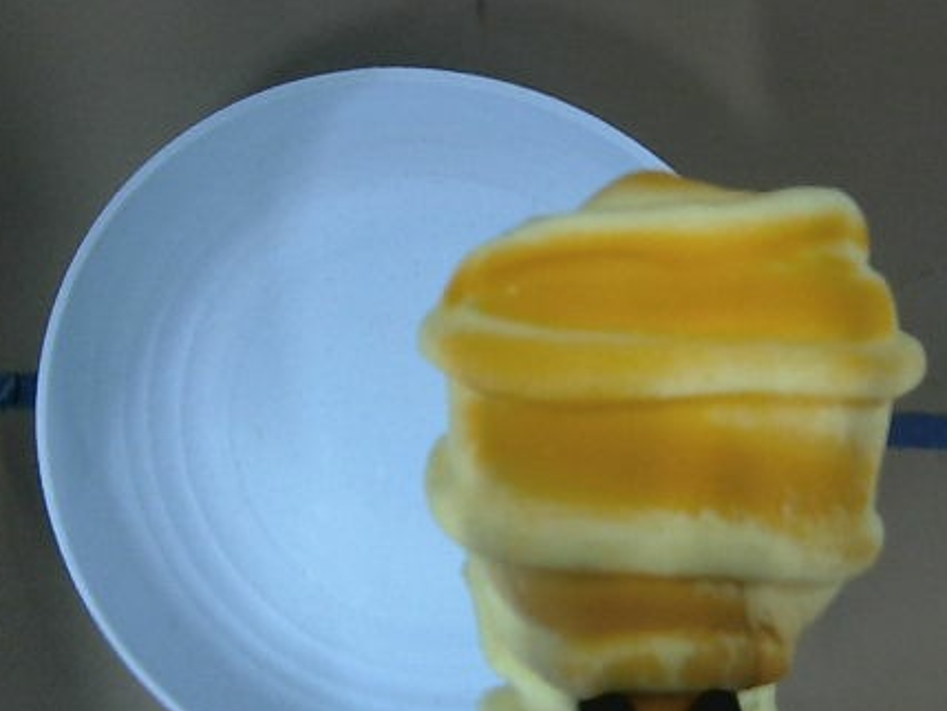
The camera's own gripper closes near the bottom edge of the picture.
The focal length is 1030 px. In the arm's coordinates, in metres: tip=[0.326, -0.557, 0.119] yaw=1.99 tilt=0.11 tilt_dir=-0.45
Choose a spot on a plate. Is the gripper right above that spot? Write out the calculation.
Plate: pixel (241, 400)
Going straight down, the gripper lands at: (653, 459)
Error right in the picture ≈ -0.114 m
Error up in the picture ≈ 0.018 m
Picture right, in the arm's axes = (cos(yaw), sin(yaw)) = (cos(1.99), sin(1.99)) = (-0.407, 0.913)
Picture up, in the arm's axes = (-sin(yaw), cos(yaw)) = (-0.913, -0.407)
Move = error right × picture right + error up × picture up = -0.114 × (-0.407, 0.913) + 0.018 × (-0.913, -0.407) = (0.030, -0.111) m
Target = tip + move = (0.326, -0.557) + (0.030, -0.111) = (0.356, -0.668) m
Distance to move = √(0.030² + (-0.111)²) = 0.115 m
Lined up (within 0.02 m)? 0.115 ≥ 0.02, so no
